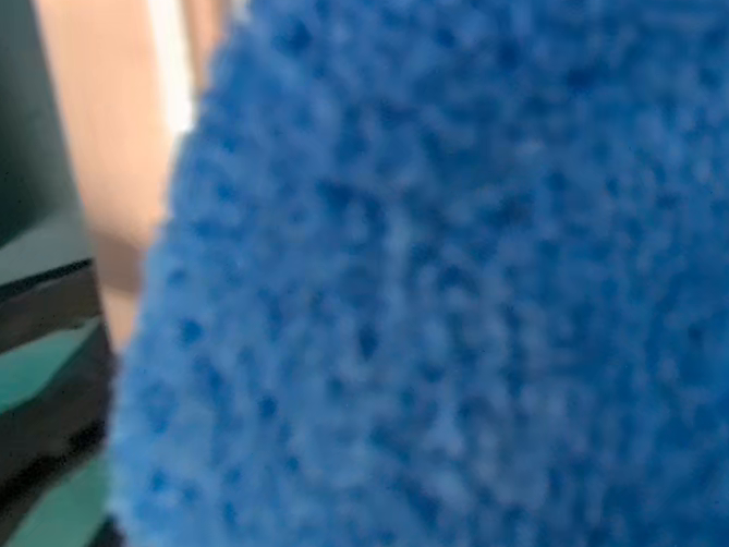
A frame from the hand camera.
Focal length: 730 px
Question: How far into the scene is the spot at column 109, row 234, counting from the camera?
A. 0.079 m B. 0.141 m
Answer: B. 0.141 m

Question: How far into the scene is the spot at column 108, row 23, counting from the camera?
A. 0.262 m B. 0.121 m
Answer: B. 0.121 m

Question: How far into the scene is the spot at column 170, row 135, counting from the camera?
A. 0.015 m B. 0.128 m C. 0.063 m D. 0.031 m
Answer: B. 0.128 m

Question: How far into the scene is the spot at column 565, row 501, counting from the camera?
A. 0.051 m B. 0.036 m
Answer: A. 0.051 m

